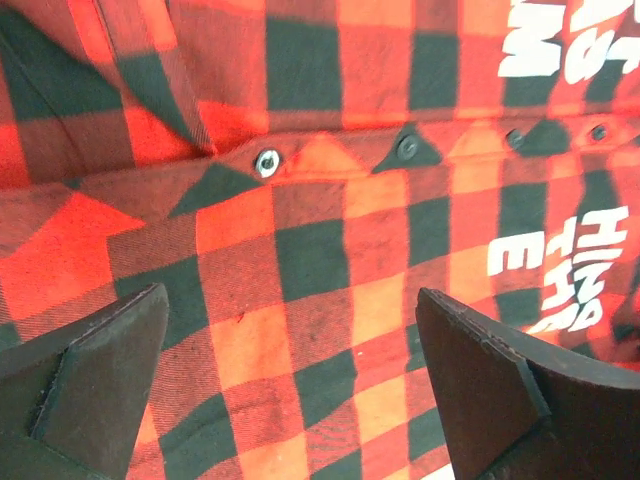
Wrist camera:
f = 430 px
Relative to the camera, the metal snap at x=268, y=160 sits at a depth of 7.9 in.
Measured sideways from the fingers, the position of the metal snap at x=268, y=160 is 0.4 in to the left.
